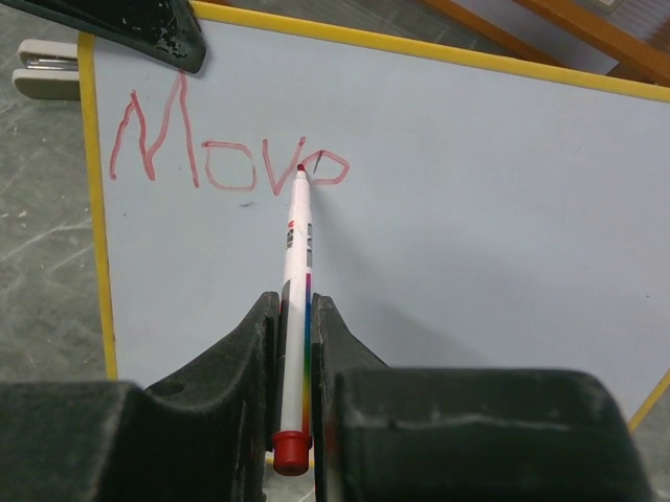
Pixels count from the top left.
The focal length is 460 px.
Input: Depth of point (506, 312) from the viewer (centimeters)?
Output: 25.6 cm from the camera.
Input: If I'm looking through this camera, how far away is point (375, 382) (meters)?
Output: Roughly 0.036 m from the viewpoint.
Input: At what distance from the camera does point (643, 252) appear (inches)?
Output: Close to 9.6 in.
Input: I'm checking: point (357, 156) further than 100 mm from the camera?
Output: Yes
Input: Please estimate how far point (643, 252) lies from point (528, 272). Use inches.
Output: It comes to 2.4 in.
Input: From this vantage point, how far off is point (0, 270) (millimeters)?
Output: That's 341 mm.
